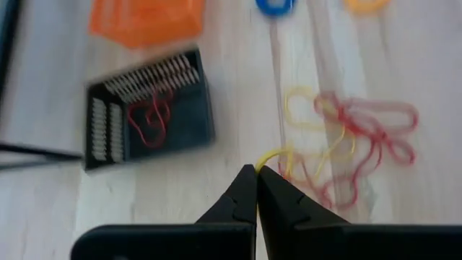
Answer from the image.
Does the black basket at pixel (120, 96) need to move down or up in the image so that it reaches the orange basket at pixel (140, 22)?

up

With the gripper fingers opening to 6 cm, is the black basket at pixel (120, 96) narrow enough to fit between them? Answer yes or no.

no

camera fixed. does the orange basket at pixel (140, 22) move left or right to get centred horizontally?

right

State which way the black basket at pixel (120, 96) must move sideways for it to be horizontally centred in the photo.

right

